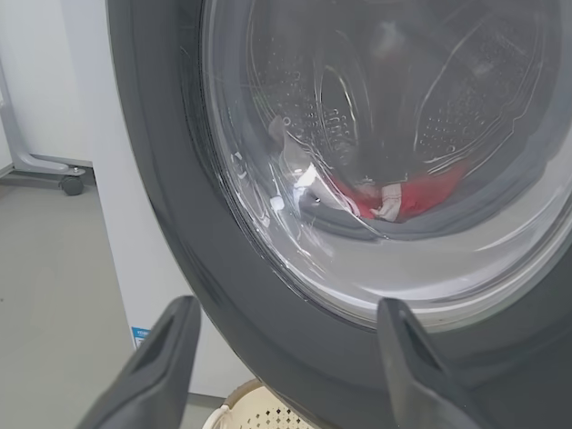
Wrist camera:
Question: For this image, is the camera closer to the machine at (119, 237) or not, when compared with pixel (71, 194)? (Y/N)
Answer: Y

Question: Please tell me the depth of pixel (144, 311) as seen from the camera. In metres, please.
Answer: 0.559 metres

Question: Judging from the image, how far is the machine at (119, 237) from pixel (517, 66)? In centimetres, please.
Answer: 43.6 centimetres

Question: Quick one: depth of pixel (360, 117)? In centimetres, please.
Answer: 45.7 centimetres

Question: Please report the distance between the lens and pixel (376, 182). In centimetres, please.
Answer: 47.7 centimetres

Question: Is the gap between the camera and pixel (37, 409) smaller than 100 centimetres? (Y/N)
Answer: Y

